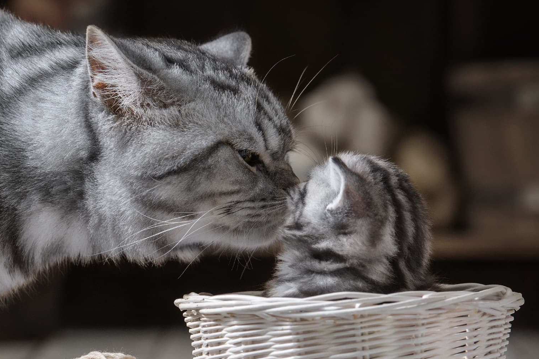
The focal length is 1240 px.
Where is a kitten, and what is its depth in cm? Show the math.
Pixel: (353, 231)
Endpoints: (265, 286), (423, 204)
Apparent span = sqrt((423 - 265)^2 + (286 - 204)^2) = 178 px
Real span ≈ 8.8 cm
Distance from the camera = focal length * real span / apparent span = 1240 * 8.8 / 178 = 61.3 cm
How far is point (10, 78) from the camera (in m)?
0.67
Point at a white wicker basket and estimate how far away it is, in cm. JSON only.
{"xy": [361, 353], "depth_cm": 57.0}
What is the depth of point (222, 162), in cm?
64.6
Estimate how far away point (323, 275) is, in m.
0.62
